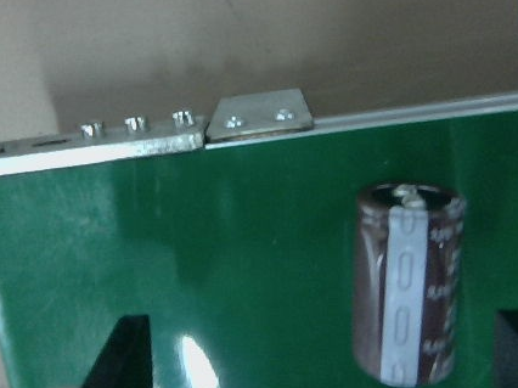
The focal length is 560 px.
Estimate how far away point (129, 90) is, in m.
0.237
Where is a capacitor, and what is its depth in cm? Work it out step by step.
Position in the image: (409, 225)
Opposite edges: (398, 385), (412, 184)
Span in pixels = √((412 - 398)² + (385 - 184)²) = 201 px
Real span ≈ 6.0 cm
Distance from the camera = focal length · real span / span in pixels = 560 · 6.0 / 201 = 16.7 cm
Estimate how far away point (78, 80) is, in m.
0.236
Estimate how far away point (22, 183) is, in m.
0.173
